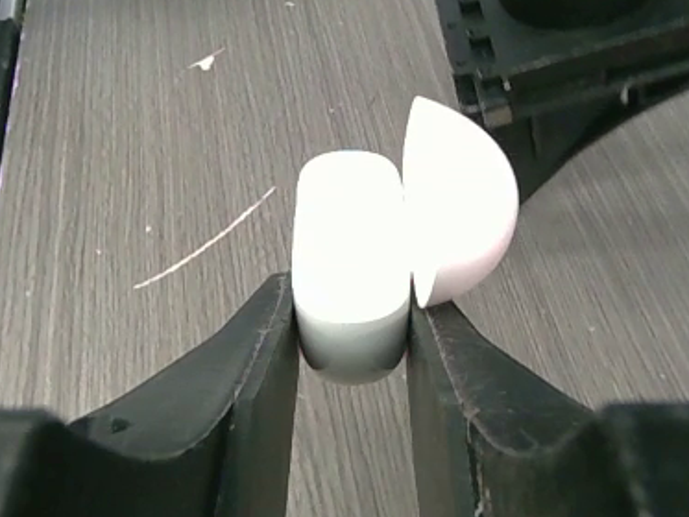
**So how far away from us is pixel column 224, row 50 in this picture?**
0.40m.

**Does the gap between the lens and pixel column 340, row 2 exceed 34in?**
No.

